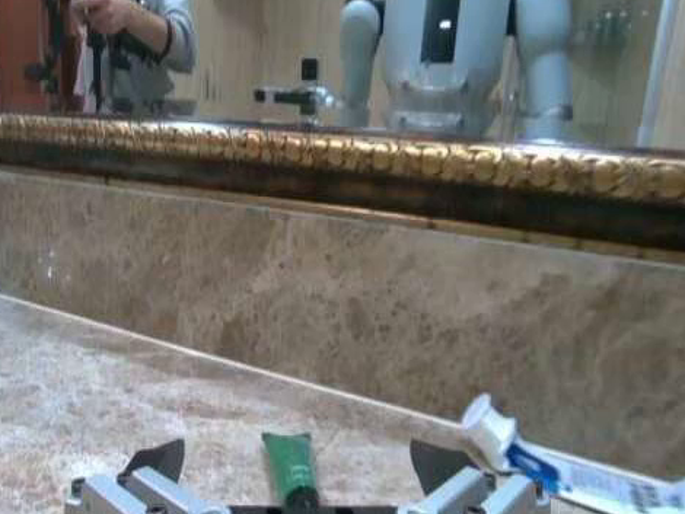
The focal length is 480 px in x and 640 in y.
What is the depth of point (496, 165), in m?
0.354
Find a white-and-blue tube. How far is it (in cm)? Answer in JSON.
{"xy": [576, 471], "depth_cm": 35.4}
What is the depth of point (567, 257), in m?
0.356
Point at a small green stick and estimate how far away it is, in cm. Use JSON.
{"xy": [293, 465], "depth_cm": 30.9}
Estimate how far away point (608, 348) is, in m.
0.354
